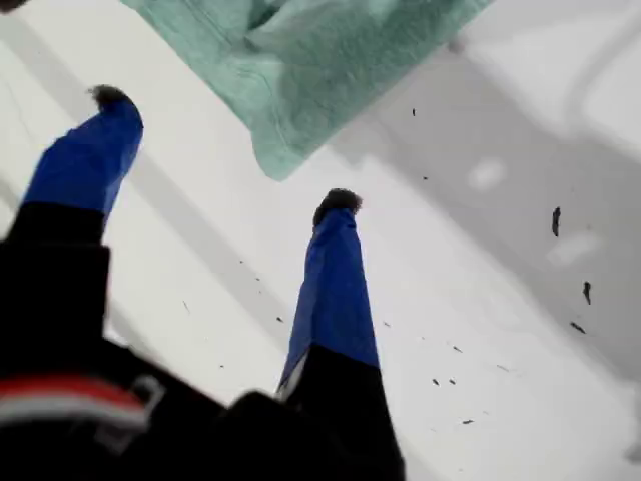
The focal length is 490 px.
Query: Along the viewing direction, how far away is the spot at pixel column 99, row 49? Measure in cm. Tell me briefly.
Result: Estimated at 26.2 cm.
Query: Is the distance from the camera to the spot at pixel column 153, row 233 smaller than the distance from the camera to the spot at pixel column 529, row 286? Answer yes or no.
Result: No.
Query: Estimate the distance from the camera to the spot at pixel column 486, row 348. Measure in cm. Tell me briefly.
Result: About 21.3 cm.
Query: Which has the larger distance to the camera, the spot at pixel column 219, row 288 or the spot at pixel column 447, row 415? Tell me briefly.
Result: the spot at pixel column 219, row 288
Query: Now find how far the spot at pixel column 486, row 348 is from the spot at pixel column 529, row 286. Measure in cm. Tell me briefly.
Result: Best guess: 3.9 cm.
Query: Could you work out the distance between the spot at pixel column 219, row 288 and the spot at pixel column 367, row 234? Measure in cm. Tell me briefly.
Result: Around 12.6 cm.
